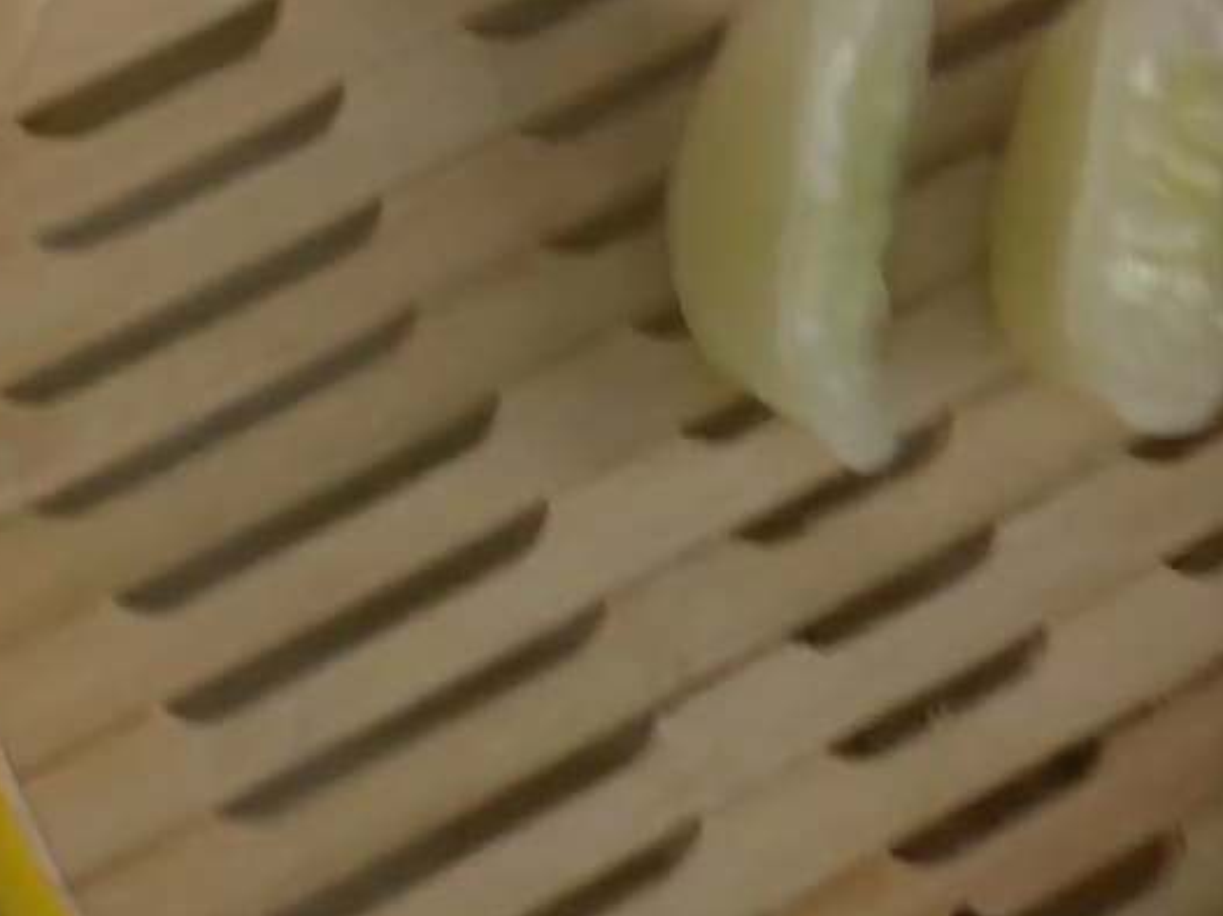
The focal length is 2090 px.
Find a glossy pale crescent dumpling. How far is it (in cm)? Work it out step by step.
Pixel: (787, 189)
Endpoints: (676, 175), (899, 193)
Size in pixels = √((899 - 676)² + (193 - 175)²) = 224 px
True size ≈ 2.7 cm
Depth = focal length · true size / size in pixels = 2090 · 2.7 / 224 = 25.2 cm
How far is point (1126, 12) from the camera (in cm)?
25.4
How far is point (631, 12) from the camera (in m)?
0.262
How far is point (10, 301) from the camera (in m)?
0.244
